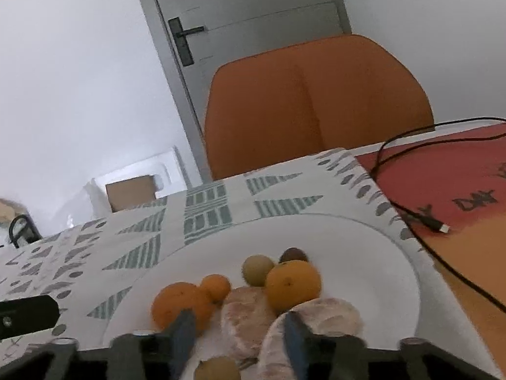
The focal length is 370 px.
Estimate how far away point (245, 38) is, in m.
1.474
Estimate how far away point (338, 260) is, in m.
0.255
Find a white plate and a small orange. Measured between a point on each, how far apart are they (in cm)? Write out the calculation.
White plate: pixel (363, 268), depth ≈ 23.4 cm
Small orange: pixel (293, 283), depth ≈ 23.0 cm
Difference in the image plane ≈ 4.9 cm
Depth difference = 23.4 - 23.0 = 0.4 cm
Straight-line distance = sqrt(difference in the image plane^2 + depth difference^2) = sqrt(4.9^2 + 0.4^2) = 4.9 cm
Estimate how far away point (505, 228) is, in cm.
25.7
